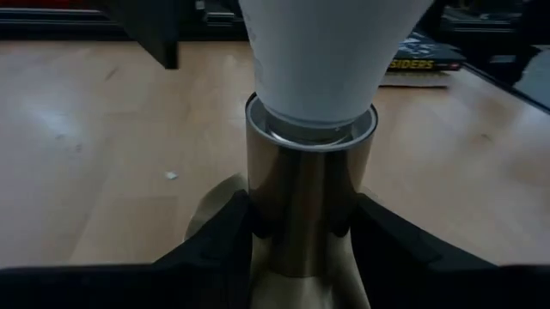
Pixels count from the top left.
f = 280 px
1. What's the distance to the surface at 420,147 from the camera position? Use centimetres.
19.5 centimetres
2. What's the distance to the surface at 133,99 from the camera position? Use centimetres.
22.9 centimetres
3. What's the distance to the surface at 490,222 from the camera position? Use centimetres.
14.5 centimetres
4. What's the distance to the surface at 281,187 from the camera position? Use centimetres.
7.9 centimetres
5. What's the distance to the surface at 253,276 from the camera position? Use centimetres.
10.9 centimetres
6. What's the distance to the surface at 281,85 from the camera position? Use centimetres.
6.4 centimetres
